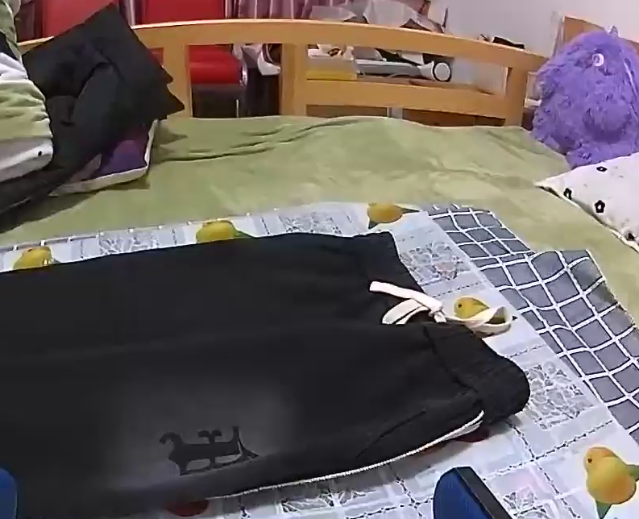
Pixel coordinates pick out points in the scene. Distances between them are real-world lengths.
Operator: Kindly provide the distance between point (x=360, y=330) and point (x=206, y=101).
Robot: 1.588 m
Operator: How far off is point (x=53, y=422) from whoever took this picture?
Robot: 0.336 m
Operator: Depth of point (x=135, y=222) from the viewer?
Robot: 0.688 m
Operator: Please tell me the depth of point (x=151, y=280) as seen from the camera.
Robot: 0.534 m
Operator: Which one is closer up, point (x=504, y=321) or point (x=206, y=101)?
Robot: point (x=504, y=321)
Operator: Please estimate how far point (x=242, y=74) lies from point (x=135, y=222).
Robot: 1.355 m
Operator: From where this photo was taken, how far away is point (x=360, y=330)?
Robot: 0.449 m
Operator: What distance is point (x=242, y=74) from the camera at?
Robot: 1.861 m
